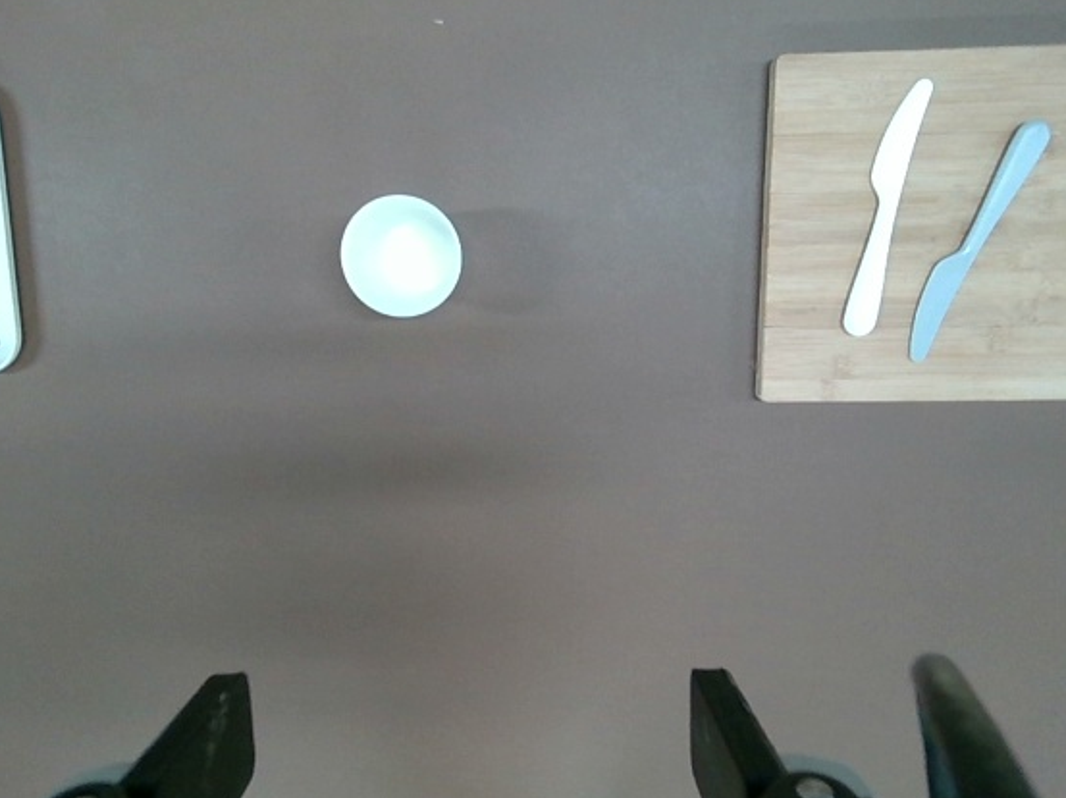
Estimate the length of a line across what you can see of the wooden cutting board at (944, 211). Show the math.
Actual span: about 23.9 cm
Opposite edges: (944, 51), (944, 399)
Apparent span = 399 - 51 = 348 px
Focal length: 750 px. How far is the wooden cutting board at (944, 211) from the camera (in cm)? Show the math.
Depth = focal length * actual span / apparent span = 750 * 23.9 / 348 = 51.5 cm
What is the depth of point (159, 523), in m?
0.60
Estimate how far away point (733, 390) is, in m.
0.56
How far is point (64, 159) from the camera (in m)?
0.55
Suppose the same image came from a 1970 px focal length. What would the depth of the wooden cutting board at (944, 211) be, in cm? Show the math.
Depth = focal length * actual span / apparent span = 1970 * 23.9 / 348 = 135.3 cm
